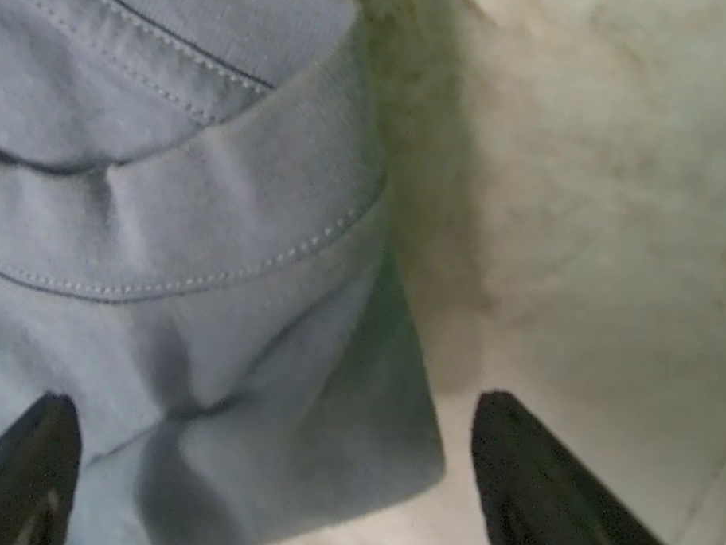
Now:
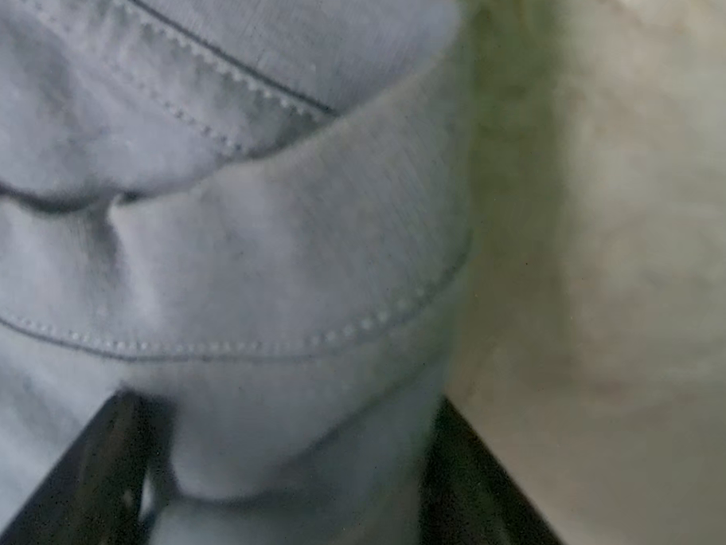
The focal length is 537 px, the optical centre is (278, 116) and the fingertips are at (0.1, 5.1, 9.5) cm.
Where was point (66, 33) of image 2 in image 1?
[72, 33]
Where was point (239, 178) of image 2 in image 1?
[209, 138]
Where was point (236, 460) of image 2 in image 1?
[206, 364]
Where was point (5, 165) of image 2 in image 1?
[18, 140]
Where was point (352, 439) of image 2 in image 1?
[299, 336]
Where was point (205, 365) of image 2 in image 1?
[181, 299]
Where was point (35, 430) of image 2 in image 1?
[31, 374]
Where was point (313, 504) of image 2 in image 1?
[272, 393]
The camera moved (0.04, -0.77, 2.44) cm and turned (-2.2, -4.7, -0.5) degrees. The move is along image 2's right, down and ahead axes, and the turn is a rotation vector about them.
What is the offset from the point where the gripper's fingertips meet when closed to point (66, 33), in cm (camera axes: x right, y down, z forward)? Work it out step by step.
Same point in image 1: (72, 33)
Lens distortion: small
With the camera's turn undone = (72, 33) rotated by (2.2, 4.7, 0.5) degrees = (121, 13)
Disparity in x = 121 - 66 = 55 px
Pixels from centre = 121 - 278 = -157 px
Depth = (focal length * move right - pixels from centre * move ahead) / disparity = (537 * 0.04 - (-157) * 2.44) / 55 = (21.48 - (-383.08)) / 55 = 404.56 / 55 = 7.4 cm
Right of the camera = (x - centre x) * depth / focal length = (66 - 278) * 7.4 / 537 = -2.9 cm
Down from the camera = (y - centre y) * depth / focal length = (33 - 116) * 7.4 / 537 = -1.1 cm
From the fingertips = (right, down, depth) - fingertips = (-2.9, -1.1, 7.4) - (0.1, 5.1, 9.5) = (-3.0, -6.2, -2.1) cm
Between the fingers? no
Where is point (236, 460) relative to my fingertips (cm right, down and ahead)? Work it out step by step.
Same point in image 1: (206, 364)
Lens distortion: small
With the camera's turn undone = (206, 364) rotated by (2.2, 4.7, 0.5) degrees = (249, 337)
Disparity in y = 337 - 460 = -123 px
Pixels from centre = 337 - 116 = 221 px
Depth = (focal length * move down - pixels from centre * move ahead) / disparity = (537 * (-0.77) - 221 * 2.44) / (-123) = (-413.49 - 539.24) / (-123) = -952.73 / (-123) = 7.7 cm
Right of the camera ≈ -0.6 cm
Down from the camera ≈ 4.6 cm
From the fingertips = (right, down, depth) - fingertips = (-0.6, 4.6, 7.7) - (0.1, 5.1, 9.5) = (-0.7, -0.5, -1.8) cm
Between the fingers? maybe
